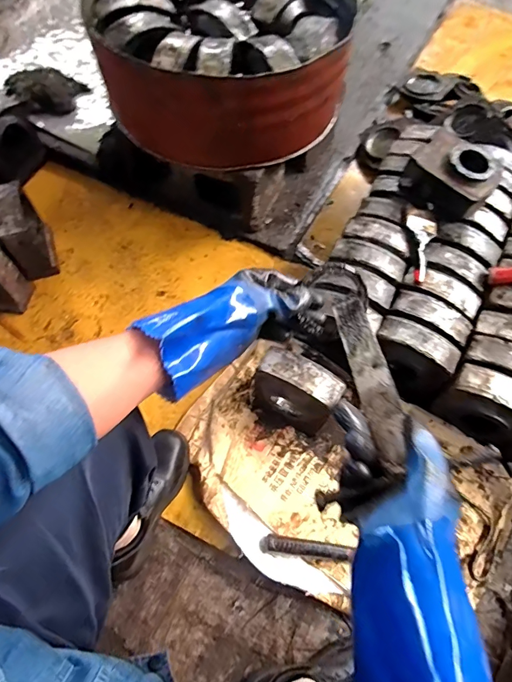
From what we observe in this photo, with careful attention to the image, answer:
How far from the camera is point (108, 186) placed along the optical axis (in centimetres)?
112.4

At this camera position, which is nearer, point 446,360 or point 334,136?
point 446,360

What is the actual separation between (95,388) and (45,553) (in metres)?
0.167

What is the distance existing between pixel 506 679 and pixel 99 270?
1.133 meters

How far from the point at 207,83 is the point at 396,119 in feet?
2.220

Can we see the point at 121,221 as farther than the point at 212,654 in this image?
Yes

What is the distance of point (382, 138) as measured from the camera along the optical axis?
1.168 meters

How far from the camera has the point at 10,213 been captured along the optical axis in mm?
872

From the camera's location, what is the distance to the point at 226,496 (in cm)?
75.4

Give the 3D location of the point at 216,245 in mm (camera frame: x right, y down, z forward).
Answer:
(-99, -239, 1037)

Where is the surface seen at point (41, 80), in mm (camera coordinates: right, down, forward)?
(-621, -751, 1202)

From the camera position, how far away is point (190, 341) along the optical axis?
0.388 meters

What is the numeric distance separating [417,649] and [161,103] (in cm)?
89.4

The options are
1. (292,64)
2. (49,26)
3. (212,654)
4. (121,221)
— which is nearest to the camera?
(212,654)

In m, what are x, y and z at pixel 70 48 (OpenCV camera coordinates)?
(-0.624, -0.982, 1.399)

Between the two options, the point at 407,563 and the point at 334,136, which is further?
the point at 334,136

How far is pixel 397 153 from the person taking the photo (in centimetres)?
95.1

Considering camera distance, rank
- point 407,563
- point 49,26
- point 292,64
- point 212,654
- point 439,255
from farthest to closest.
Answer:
1. point 49,26
2. point 439,255
3. point 292,64
4. point 212,654
5. point 407,563

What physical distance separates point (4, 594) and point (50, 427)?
17.7cm

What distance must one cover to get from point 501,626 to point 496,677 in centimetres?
7.5

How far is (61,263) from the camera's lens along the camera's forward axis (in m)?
1.022

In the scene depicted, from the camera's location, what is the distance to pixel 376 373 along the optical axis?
1.369ft

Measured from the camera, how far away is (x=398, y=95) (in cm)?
128.3
